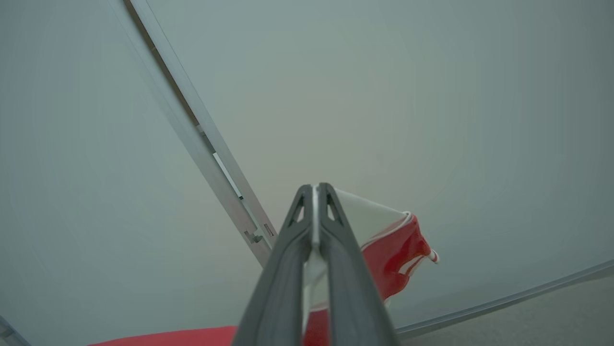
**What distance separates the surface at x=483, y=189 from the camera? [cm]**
About 48.7 centimetres.

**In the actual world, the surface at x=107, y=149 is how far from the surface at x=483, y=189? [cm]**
About 81.3 centimetres.

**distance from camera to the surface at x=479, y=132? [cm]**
About 45.6 centimetres.

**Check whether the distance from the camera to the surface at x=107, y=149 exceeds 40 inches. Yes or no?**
No.

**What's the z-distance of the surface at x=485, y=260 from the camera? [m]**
About 0.534 metres.

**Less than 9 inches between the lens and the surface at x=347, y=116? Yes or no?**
No.

